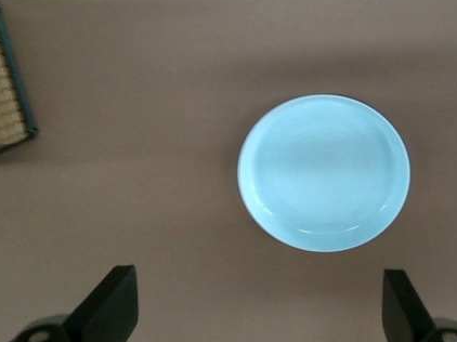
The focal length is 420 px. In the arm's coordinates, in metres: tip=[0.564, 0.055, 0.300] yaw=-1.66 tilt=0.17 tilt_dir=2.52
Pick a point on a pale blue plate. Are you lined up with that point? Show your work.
Pale blue plate: pixel (324, 163)
Going straight down, the gripper lands at: (302, 110)
Error right in the image: about 0.024 m
Error up in the image: about -0.061 m
Image right, in the arm's axes = (cos(yaw), sin(yaw)) = (cos(-1.66), sin(-1.66)) = (-0.089, -0.996)
Image up, in the arm's axes = (-sin(yaw), cos(yaw)) = (0.996, -0.089)
Move = error right * image right + error up * image up = 0.024 * (-0.089, -0.996) + (-0.061) * (0.996, -0.089) = (-0.063, -0.018) m
Goal = tip + move = (0.564, 0.055) + (-0.063, -0.018) = (0.501, 0.037) m
Length of the move = sqrt((-0.063)^2 + (-0.018)^2) = 0.066 m
Lined up (within 0.02 m)? 0.066 >= 0.02, so no
